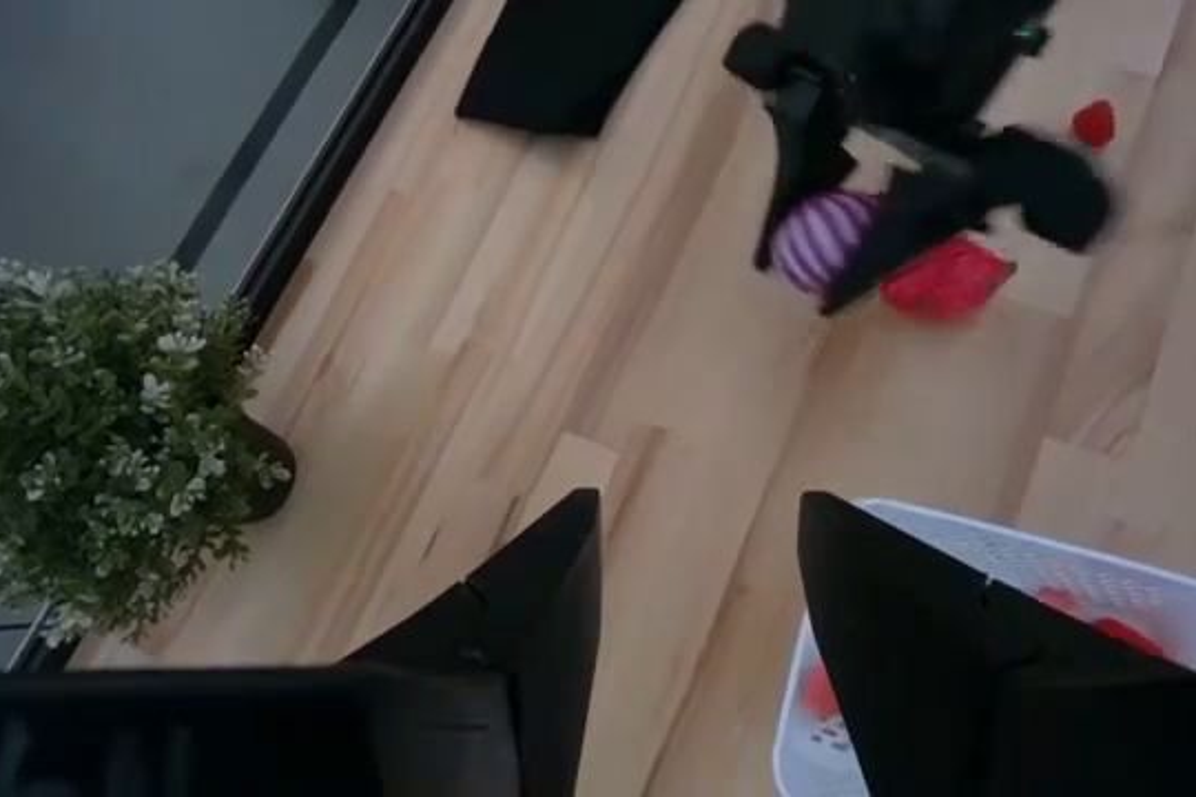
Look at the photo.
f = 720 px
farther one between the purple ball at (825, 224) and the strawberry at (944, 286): The strawberry.
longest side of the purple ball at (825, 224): 5.2cm.
